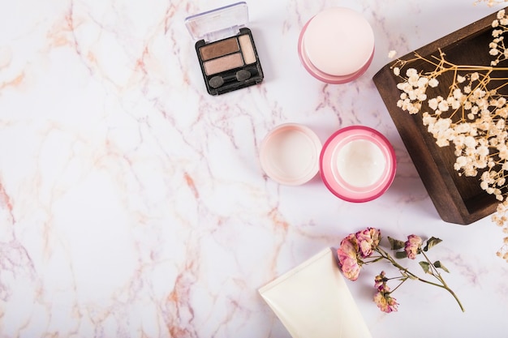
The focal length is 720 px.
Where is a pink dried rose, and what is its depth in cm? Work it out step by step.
Position in the image: (376, 253)
Endpoints: (337, 250), (458, 299)
Size in pixels = √((458 − 337)² + (299 − 250)²) = 131 px
Actual size ≈ 10.6 cm
Distance from the camera = focal length × actual size ÷ size in pixels = 720 × 10.6 ÷ 131 = 58.3 cm
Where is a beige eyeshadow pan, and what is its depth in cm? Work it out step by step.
Position in the image: (223, 63)
Endpoints: (204, 69), (243, 58)
Size in pixels = √((243 − 204)² + (69 − 58)²) = 41 px
Actual size ≈ 3.3 cm
Distance from the camera = focal length × actual size ÷ size in pixels = 720 × 3.3 ÷ 41 = 58.0 cm
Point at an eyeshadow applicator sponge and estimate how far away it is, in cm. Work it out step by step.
Position in the image: (229, 78)
Endpoints: (208, 83), (250, 73)
Size in pixels = √((250 − 208)² + (83 − 73)²) = 43 px
Actual size ≈ 3.5 cm
Distance from the camera = focal length × actual size ÷ size in pixels = 720 × 3.5 ÷ 43 = 58.6 cm
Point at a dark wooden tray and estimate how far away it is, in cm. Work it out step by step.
Position in the image: (424, 144)
Endpoints: (440, 39), (446, 220)
Size in pixels = √((446 − 440)² + (220 − 39)²) = 181 px
Actual size ≈ 14.2 cm
Distance from the camera = focal length × actual size ÷ size in pixels = 720 × 14.2 ÷ 181 = 56.5 cm
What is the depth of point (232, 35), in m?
0.605
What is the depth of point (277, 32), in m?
0.611
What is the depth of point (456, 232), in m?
0.609
